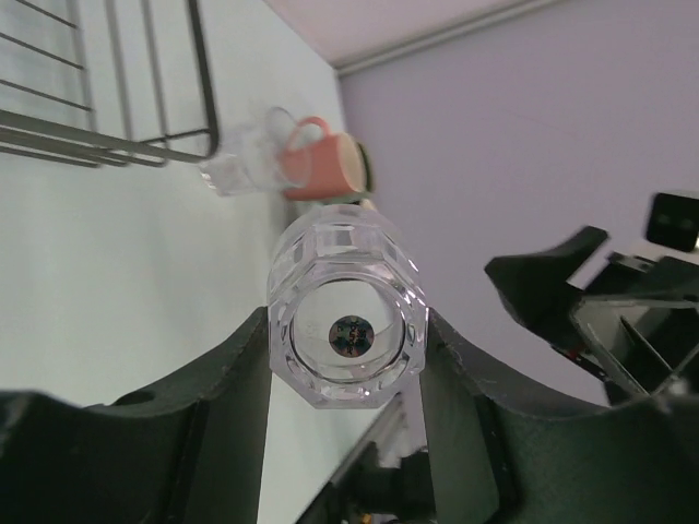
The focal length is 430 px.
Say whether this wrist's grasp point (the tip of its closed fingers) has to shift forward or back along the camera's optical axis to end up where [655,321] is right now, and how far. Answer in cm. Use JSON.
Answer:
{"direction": "forward", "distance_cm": 11.9}

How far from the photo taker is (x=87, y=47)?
1.089 feet

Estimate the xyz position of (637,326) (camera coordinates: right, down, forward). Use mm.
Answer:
(180, 39, 268)

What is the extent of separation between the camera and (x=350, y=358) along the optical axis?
0.410 ft

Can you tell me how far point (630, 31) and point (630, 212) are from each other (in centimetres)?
32.0

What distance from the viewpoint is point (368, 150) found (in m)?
0.93

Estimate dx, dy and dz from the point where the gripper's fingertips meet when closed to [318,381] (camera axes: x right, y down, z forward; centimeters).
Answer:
(-0.8, 1.7, -2.4)

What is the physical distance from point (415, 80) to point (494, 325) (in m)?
0.53

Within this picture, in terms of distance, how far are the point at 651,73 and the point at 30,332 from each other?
94.5cm

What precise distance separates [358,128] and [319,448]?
0.66 m

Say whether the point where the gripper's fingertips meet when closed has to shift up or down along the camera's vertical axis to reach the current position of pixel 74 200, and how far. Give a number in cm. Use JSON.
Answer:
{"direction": "up", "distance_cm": 6.4}

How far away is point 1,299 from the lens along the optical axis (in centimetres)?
24.7

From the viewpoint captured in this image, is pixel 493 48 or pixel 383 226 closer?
pixel 383 226

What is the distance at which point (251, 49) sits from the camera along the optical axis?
1.911 feet

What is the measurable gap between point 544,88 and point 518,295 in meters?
0.64

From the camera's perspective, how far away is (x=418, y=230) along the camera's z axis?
89.8cm

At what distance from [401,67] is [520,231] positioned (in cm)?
42.5

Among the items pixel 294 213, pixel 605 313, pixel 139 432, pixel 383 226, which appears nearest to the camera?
pixel 139 432

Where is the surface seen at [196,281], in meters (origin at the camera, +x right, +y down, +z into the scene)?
(-0.148, 0.015, 0.402)

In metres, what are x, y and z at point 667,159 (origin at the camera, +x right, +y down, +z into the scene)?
(0.549, -0.184, 0.736)

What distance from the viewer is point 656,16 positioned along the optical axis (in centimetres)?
73.4

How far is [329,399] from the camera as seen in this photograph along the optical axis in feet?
0.41

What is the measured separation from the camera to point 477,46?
84.2 centimetres

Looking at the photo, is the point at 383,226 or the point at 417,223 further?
the point at 417,223

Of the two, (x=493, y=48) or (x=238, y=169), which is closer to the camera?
(x=238, y=169)

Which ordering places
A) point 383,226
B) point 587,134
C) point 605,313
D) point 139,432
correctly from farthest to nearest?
point 587,134, point 605,313, point 383,226, point 139,432

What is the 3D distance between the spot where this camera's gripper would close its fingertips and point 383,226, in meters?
0.03
